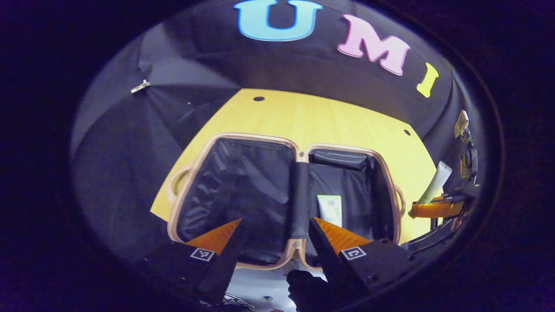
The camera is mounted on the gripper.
depth reading for point (272,192) = 0.27 m
point (165,131) depth estimate = 0.46 m
distance camera to point (357,126) = 0.53 m
closer one (point (370,115), point (281,148)) = point (281,148)
point (225,64) depth = 0.49 m
camera depth of point (389,132) = 0.53 m
